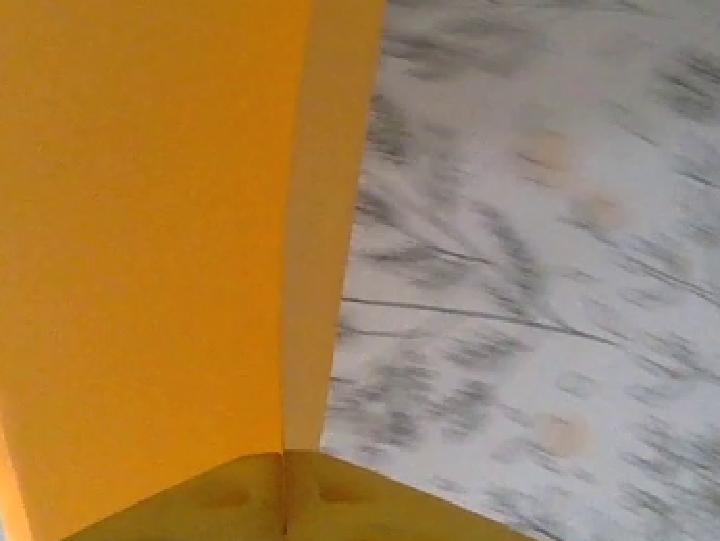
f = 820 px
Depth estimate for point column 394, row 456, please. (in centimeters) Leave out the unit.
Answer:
20.8
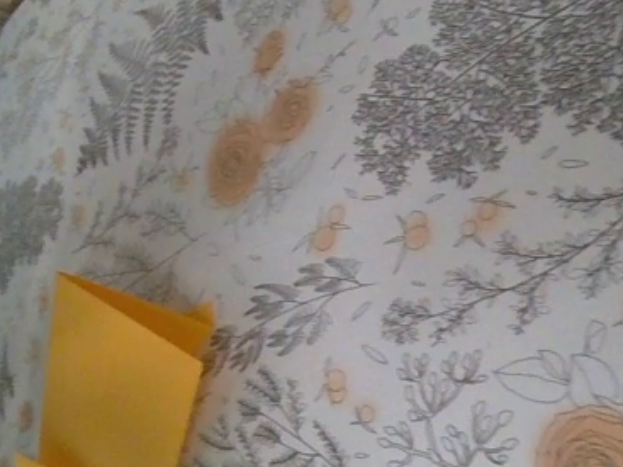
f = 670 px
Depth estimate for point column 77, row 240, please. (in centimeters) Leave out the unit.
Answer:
43.5
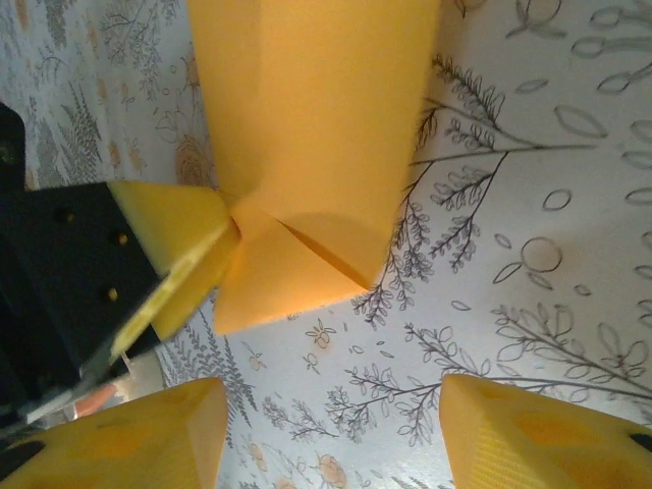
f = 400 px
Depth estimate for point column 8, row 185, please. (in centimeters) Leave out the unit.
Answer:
17.0
